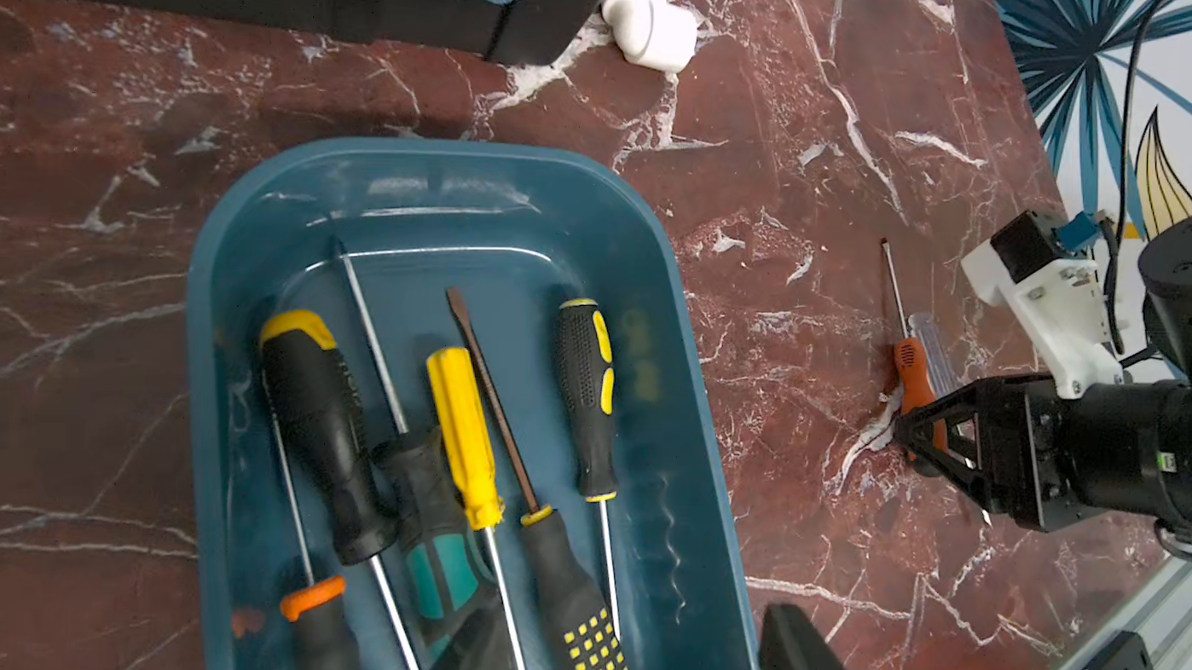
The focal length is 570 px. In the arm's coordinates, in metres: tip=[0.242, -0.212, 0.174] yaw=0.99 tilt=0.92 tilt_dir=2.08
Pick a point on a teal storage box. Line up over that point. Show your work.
Teal storage box: pixel (523, 227)
Spot straight below the gripper: (441, 563)
Gap right in the image ≈ 0.025 m
Gap up in the image ≈ 0.131 m
Image right, in the arm's axes = (cos(yaw), sin(yaw)) = (cos(0.99), sin(0.99)) = (0.549, 0.836)
Image up, in the arm's axes = (-sin(yaw), cos(yaw)) = (-0.836, 0.549)
Move = gap right * image right + gap up * image up = 0.025 * (0.549, 0.836) + 0.131 * (-0.836, 0.549) = (-0.096, 0.093) m
Goal = tip + move = (0.242, -0.212) + (-0.096, 0.093) = (0.146, -0.119) m
Distance to move = sqrt((-0.096)^2 + 0.093^2) = 0.134 m
Lined up before the move (within 0.02 m)? 0.134 >= 0.02, so no
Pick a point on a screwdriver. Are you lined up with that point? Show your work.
Screwdriver: pixel (586, 649)
Spot straight below the gripper: (441, 563)
Gap right in the image ≈ 0.056 m
Gap up in the image ≈ -0.031 m
Image right, in the arm's axes = (cos(yaw), sin(yaw)) = (cos(0.99), sin(0.99)) = (0.549, 0.836)
Image up, in the arm's axes = (-sin(yaw), cos(yaw)) = (-0.836, 0.549)
Move = gap right * image right + gap up * image up = 0.056 * (0.549, 0.836) + (-0.031) * (-0.836, 0.549) = (0.057, 0.030) m
Goal = tip + move = (0.242, -0.212) + (0.057, 0.030) = (0.299, -0.182) m
Distance to move = sqrt(0.057^2 + 0.030^2) = 0.064 m
Lined up (within 0.02 m)? 0.064 >= 0.02, so no
